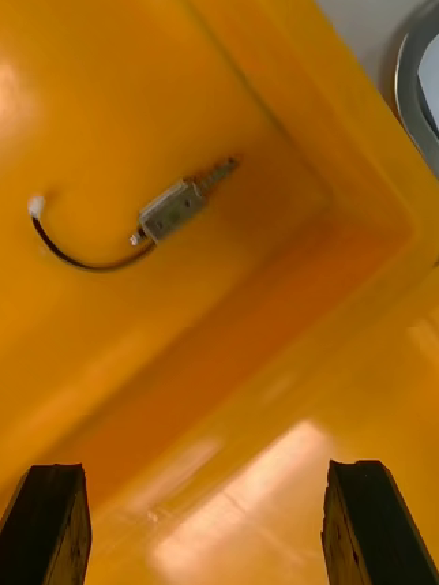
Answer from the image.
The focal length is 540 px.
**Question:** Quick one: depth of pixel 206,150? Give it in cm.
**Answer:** 24.5 cm

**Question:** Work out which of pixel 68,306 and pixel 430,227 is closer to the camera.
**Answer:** pixel 430,227

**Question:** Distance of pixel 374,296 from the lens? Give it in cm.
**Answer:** 21.4 cm

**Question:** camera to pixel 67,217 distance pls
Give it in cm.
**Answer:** 24.2 cm

